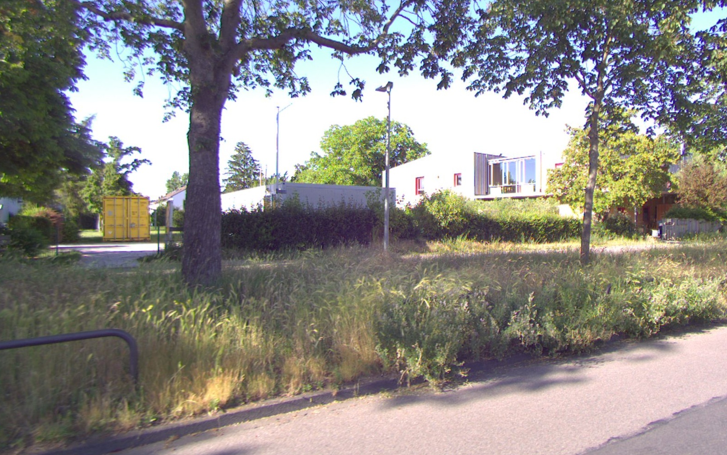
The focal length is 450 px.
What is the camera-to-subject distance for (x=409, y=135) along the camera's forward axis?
208ft

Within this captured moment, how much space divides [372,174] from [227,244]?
48.7 metres

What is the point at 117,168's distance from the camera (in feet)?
161

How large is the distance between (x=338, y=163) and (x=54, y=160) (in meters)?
44.5

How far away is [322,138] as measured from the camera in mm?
65240

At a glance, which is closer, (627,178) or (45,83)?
(45,83)

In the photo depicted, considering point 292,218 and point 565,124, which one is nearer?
point 292,218

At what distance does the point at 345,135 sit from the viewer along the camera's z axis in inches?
2333

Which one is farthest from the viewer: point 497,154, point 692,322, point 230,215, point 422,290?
point 497,154

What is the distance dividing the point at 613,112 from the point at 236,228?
1211 cm

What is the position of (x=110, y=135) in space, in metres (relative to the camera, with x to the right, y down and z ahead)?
(-26.02, -9.18, 48.48)

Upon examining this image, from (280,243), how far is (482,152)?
109 ft

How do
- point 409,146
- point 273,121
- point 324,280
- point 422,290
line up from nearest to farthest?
point 422,290 → point 324,280 → point 273,121 → point 409,146

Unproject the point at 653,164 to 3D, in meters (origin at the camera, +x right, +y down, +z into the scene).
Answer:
(15.74, -3.26, 23.43)

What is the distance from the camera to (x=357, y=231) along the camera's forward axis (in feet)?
57.5

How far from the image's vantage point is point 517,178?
41.8 metres

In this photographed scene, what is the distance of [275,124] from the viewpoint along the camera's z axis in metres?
20.1

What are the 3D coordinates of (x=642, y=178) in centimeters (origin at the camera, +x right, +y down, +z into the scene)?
(1615, -272, 2509)

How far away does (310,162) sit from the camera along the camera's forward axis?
67932mm

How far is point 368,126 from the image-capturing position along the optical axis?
6127cm

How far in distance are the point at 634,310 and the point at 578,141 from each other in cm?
2268

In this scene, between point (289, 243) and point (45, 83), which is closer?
point (45, 83)

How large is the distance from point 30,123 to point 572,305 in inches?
498
